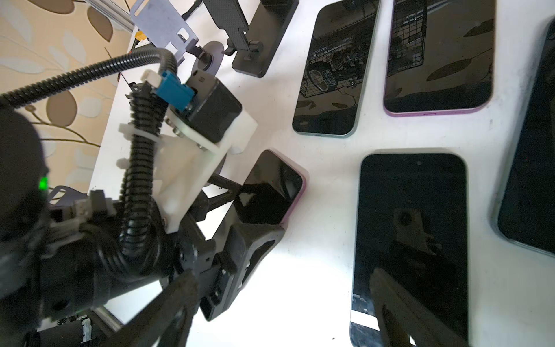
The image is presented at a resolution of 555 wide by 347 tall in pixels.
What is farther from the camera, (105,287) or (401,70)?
(401,70)

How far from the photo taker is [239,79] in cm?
29.8

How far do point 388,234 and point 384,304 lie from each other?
0.082 metres

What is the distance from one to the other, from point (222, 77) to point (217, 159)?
0.239 m

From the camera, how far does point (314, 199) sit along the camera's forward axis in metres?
0.197

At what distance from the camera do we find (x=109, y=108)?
2.068 ft

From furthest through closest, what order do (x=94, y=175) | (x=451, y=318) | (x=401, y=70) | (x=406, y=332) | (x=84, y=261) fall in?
(x=94, y=175)
(x=401, y=70)
(x=451, y=318)
(x=84, y=261)
(x=406, y=332)

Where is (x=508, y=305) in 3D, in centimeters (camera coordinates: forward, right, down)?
(11.9, 13.7, 7.9)

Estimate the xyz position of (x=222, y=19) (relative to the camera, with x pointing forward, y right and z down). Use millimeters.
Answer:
(245, -79, -176)

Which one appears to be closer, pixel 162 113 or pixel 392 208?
pixel 162 113

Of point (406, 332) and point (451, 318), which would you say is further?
point (451, 318)

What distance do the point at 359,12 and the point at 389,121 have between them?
12.3 centimetres

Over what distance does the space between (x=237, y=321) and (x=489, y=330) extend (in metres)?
0.211

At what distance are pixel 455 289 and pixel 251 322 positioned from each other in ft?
0.599

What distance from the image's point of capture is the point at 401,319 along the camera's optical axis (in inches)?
2.74

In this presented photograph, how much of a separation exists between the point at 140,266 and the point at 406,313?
0.462 feet

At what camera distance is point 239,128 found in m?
0.134

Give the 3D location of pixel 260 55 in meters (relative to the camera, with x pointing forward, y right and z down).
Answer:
(0.272, -0.034, -0.147)

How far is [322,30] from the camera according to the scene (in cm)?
23.1

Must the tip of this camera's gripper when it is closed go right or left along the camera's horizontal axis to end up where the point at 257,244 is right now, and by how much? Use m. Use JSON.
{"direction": "left", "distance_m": 0.020}

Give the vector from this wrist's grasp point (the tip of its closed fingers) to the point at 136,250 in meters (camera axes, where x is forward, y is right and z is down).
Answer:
(0.019, -0.086, -0.005)

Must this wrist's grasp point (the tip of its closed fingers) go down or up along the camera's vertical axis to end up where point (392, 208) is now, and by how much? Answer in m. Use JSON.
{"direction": "up", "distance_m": 0.020}

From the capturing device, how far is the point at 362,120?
7.47 inches

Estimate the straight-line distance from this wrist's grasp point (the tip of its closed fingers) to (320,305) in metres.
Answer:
0.108

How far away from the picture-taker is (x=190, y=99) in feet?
0.393

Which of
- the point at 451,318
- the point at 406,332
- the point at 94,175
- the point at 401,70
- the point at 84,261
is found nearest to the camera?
the point at 406,332

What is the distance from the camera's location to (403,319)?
0.068 metres
